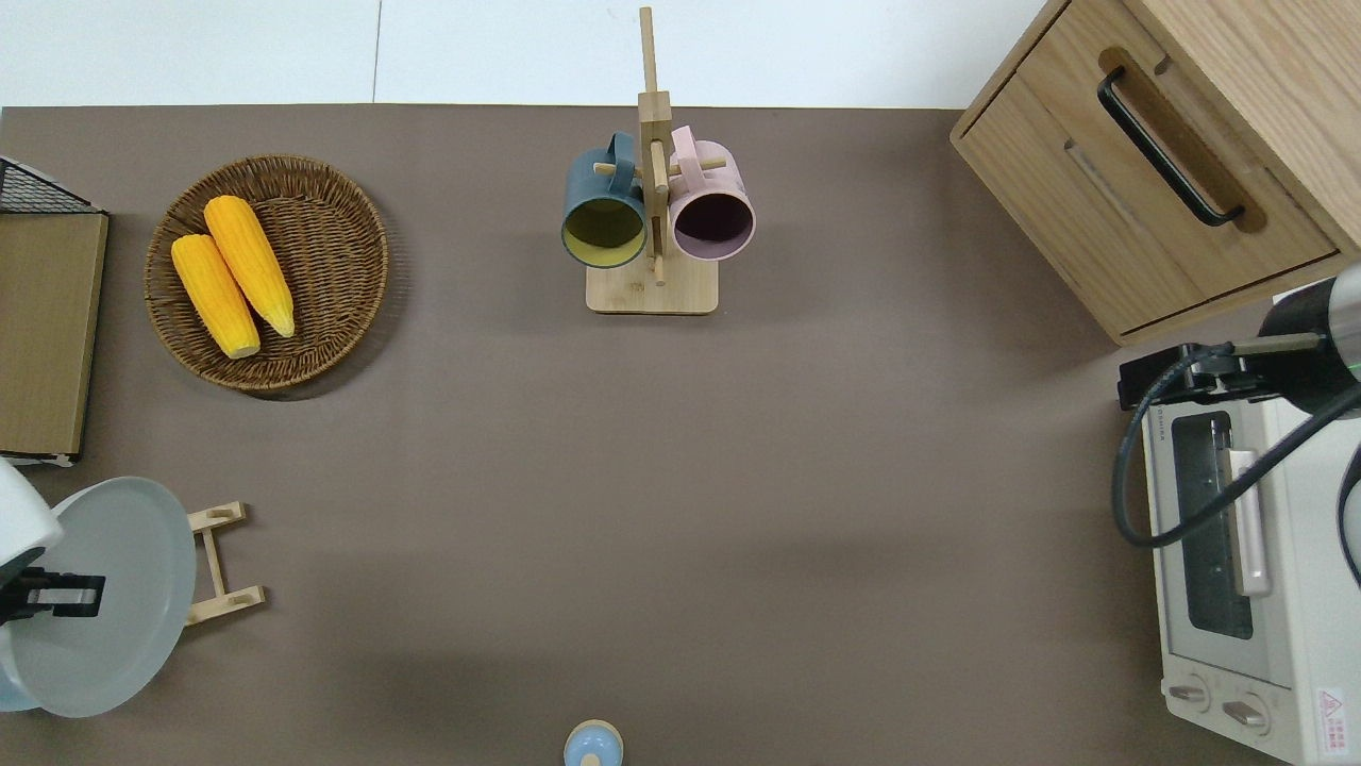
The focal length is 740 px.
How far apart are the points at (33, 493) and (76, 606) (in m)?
0.129
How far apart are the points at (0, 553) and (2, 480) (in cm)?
3.8
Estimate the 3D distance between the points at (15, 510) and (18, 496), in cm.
0.8
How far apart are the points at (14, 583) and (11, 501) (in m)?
0.085
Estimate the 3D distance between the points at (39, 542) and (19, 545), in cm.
0.8
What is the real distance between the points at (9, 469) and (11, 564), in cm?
4.9
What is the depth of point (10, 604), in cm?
42.2
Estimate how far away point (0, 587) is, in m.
0.415
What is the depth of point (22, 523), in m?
0.376
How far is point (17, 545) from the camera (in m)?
0.374
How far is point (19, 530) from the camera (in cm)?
37.5
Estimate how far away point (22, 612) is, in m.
0.435
